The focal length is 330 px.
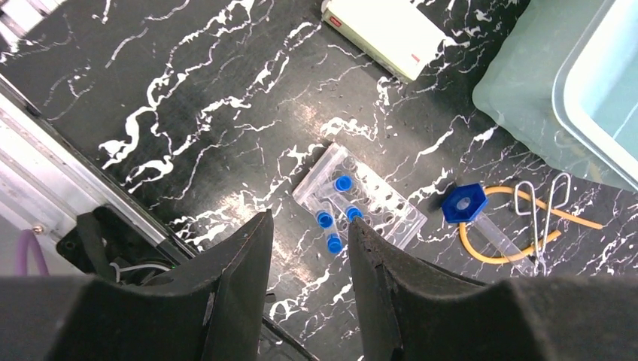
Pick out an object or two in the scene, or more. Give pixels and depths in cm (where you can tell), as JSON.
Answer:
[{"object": "clear syringe", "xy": [463, 203]}, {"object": "white box", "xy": [384, 30], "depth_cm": 31.2}]

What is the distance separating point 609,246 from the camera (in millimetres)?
478

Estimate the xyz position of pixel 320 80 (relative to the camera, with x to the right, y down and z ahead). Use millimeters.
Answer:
(7, -110, 345)

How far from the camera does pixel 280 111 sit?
1.129ft

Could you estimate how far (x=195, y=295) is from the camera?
6.0 centimetres

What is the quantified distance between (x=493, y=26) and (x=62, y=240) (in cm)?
52.3

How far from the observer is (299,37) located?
1.091 feet

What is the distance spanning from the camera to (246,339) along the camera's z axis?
0.10 m

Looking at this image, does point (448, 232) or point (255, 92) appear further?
point (448, 232)

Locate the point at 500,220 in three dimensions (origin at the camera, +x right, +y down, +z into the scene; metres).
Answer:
(0.249, 0.049, 0.429)

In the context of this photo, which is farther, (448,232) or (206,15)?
(448,232)

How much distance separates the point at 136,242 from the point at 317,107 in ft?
0.79

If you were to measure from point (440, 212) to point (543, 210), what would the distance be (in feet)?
0.52

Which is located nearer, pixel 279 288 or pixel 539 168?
pixel 279 288

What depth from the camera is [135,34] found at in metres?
0.30

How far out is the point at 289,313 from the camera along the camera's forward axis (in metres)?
0.40

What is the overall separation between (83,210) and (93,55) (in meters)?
0.15

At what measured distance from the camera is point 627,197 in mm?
465
